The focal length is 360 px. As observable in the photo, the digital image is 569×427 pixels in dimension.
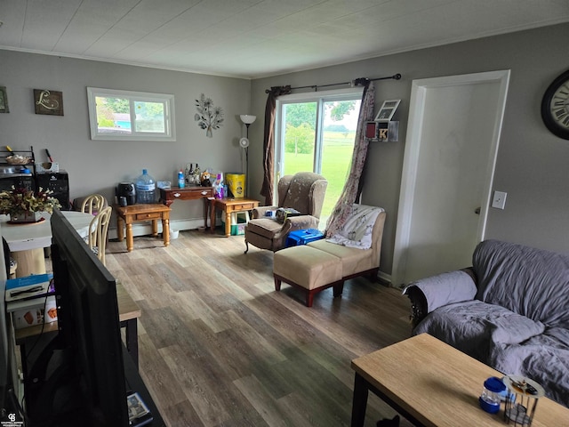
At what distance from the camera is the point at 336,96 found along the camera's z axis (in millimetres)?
4414

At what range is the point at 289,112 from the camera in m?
5.31

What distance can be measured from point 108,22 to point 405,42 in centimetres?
251

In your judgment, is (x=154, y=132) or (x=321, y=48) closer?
(x=321, y=48)

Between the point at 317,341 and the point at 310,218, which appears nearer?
the point at 317,341

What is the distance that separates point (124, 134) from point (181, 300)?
2733 mm

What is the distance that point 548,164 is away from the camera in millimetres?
2627

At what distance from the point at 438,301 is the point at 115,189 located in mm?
4295

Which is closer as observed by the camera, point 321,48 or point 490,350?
point 490,350

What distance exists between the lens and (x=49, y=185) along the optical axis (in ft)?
13.7

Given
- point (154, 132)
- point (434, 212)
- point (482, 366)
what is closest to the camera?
point (482, 366)

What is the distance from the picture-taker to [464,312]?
2438 millimetres

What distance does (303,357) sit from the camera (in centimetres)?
259

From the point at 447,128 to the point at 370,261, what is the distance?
1474mm

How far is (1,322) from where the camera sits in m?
1.24

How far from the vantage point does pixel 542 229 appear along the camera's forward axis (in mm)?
2684

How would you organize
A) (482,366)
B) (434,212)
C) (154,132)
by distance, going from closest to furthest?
1. (482,366)
2. (434,212)
3. (154,132)

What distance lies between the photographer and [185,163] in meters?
5.51

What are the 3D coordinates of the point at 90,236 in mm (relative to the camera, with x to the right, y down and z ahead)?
(-1510, 176, 2816)

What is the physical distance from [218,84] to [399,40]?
318 cm

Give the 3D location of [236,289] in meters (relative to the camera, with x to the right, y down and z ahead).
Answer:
(-0.48, 0.77, 3.68)

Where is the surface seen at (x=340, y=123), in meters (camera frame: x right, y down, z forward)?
(0.68, -1.11, 4.46)

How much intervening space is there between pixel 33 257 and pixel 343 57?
11.4 feet
